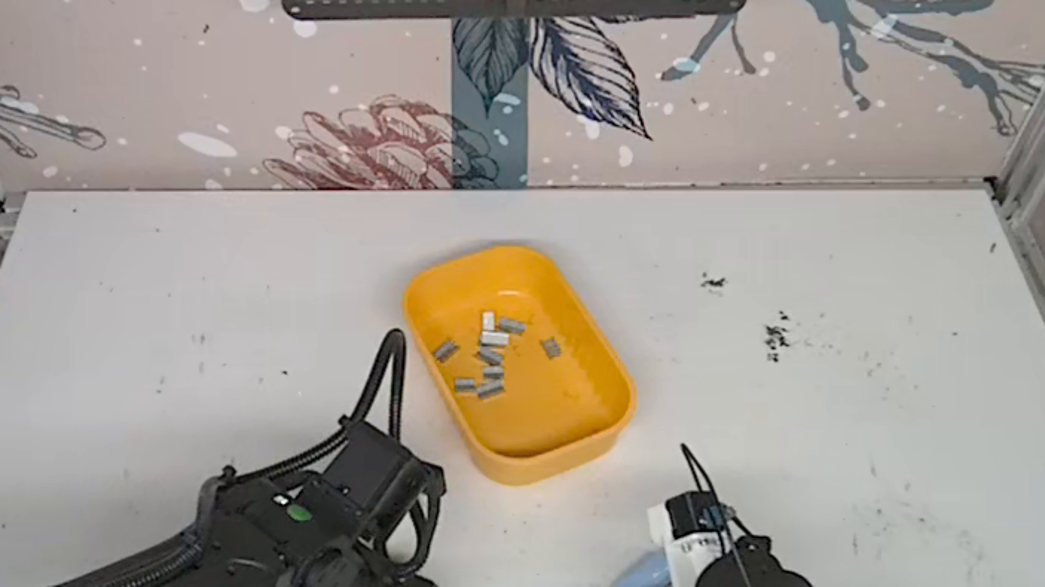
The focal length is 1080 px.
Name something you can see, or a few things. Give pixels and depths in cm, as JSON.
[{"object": "yellow plastic tray", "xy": [525, 381], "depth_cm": 107.6}]
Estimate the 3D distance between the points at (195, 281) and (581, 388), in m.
0.432
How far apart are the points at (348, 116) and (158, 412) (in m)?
0.383
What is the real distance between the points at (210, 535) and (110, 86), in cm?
70.1
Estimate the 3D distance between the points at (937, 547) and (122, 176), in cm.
93.4
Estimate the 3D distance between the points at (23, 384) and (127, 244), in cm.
20.4
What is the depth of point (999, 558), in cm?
94.6
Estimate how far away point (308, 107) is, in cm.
119.8
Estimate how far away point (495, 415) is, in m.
1.038
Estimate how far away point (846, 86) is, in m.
1.178
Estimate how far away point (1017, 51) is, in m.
1.128
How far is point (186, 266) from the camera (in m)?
1.202
